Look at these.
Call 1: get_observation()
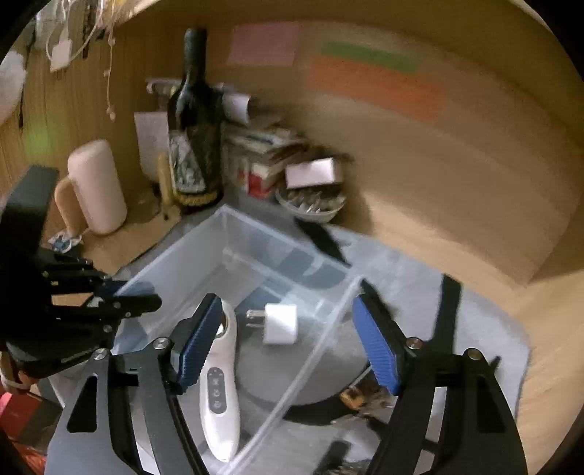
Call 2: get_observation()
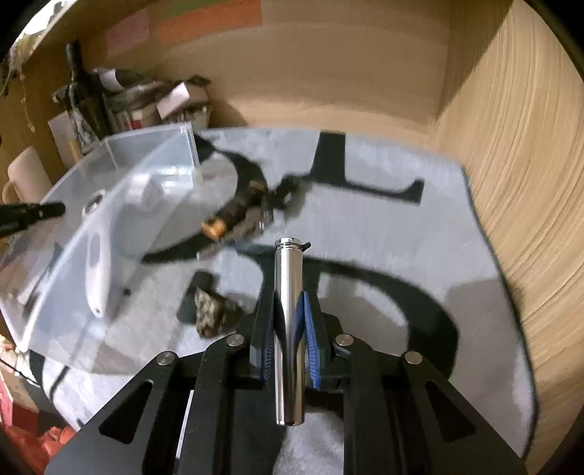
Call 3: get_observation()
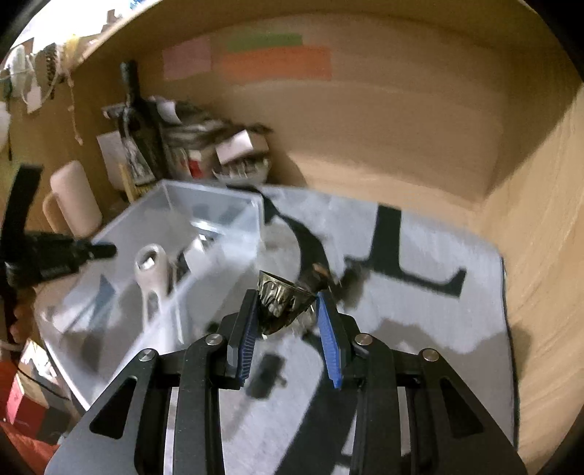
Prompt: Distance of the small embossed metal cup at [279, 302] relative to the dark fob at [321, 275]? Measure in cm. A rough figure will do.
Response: approx 14 centimetres

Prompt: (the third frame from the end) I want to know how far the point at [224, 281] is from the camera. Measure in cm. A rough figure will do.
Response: Close to 26 centimetres.

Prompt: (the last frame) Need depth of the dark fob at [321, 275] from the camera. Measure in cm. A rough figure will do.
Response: That's 24 centimetres.

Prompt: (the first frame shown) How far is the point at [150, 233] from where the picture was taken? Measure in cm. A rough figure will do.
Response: 32 centimetres.

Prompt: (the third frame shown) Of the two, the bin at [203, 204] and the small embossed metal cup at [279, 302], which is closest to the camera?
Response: It's the small embossed metal cup.

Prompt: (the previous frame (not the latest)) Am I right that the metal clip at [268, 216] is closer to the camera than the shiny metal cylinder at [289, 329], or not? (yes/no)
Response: no

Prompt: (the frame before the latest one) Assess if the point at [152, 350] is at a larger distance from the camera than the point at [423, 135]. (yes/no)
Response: no

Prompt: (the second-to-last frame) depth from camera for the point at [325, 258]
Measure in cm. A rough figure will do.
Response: Depth: 18 centimetres.

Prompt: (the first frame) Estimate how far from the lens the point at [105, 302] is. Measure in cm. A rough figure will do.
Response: About 13 centimetres from the camera.

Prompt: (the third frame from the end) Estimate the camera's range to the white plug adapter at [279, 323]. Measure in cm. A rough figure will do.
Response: It's 19 centimetres away.

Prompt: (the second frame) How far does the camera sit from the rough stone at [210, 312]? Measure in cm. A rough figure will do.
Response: 14 centimetres from the camera.

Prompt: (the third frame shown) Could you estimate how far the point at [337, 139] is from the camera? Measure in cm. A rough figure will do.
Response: I'd estimate 36 centimetres.

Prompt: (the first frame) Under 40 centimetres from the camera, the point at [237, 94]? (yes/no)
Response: yes

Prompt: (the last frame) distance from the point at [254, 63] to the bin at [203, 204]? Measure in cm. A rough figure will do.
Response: approx 28 centimetres

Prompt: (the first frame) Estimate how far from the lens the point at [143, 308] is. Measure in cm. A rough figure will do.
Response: That's 16 centimetres.

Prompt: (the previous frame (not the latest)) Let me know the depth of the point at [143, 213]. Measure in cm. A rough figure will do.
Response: About 21 centimetres.

